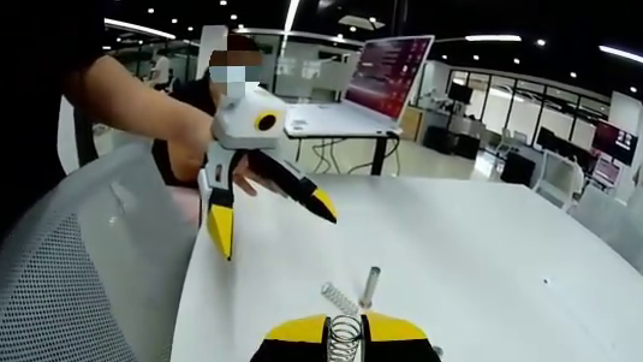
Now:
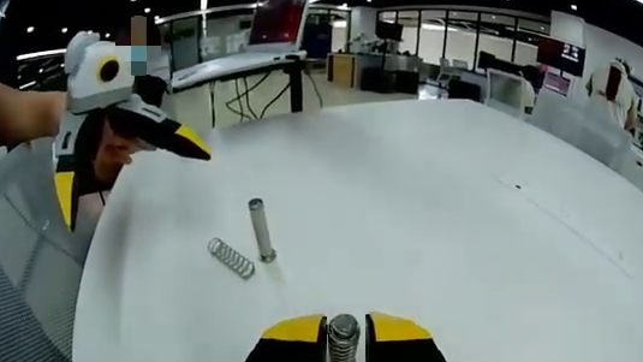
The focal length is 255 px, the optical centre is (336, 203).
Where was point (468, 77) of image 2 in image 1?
[525, 152]
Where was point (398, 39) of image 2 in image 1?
[466, 102]
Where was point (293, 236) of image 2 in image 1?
[383, 293]
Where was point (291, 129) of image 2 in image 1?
[375, 193]
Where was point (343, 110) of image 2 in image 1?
[417, 181]
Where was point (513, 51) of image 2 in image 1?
[572, 128]
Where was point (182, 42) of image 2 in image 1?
[261, 58]
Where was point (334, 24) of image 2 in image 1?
hidden
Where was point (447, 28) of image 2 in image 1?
[514, 97]
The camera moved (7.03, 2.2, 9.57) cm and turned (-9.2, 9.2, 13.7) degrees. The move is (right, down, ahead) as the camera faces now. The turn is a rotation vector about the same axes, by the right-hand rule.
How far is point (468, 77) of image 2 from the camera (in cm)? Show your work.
In image 1: (525, 152)
Lens distortion: too large to triangulate
Depth ≈ 397.4 cm
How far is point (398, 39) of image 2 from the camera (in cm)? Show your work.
In image 1: (466, 102)
Lens distortion: too large to triangulate
Depth ≈ 410.2 cm
